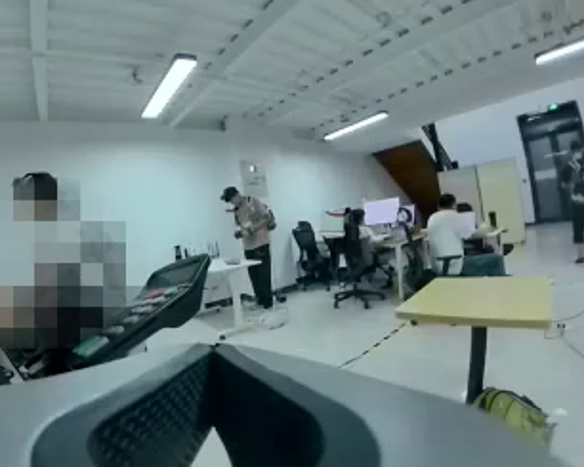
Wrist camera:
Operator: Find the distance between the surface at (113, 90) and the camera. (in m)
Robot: ~2.447 metres
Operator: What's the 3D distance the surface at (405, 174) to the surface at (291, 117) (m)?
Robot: ~3.716 metres
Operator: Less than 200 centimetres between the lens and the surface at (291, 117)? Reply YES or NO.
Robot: NO
